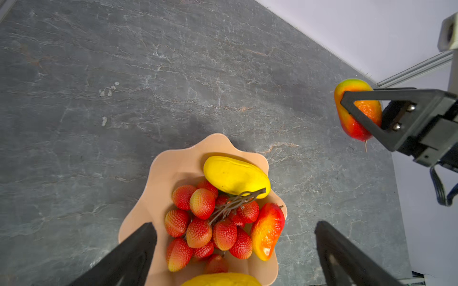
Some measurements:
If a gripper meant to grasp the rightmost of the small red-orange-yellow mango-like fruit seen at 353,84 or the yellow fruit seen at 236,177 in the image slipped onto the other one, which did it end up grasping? The yellow fruit.
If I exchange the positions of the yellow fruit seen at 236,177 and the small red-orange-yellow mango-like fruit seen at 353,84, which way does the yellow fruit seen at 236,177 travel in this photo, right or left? Right.
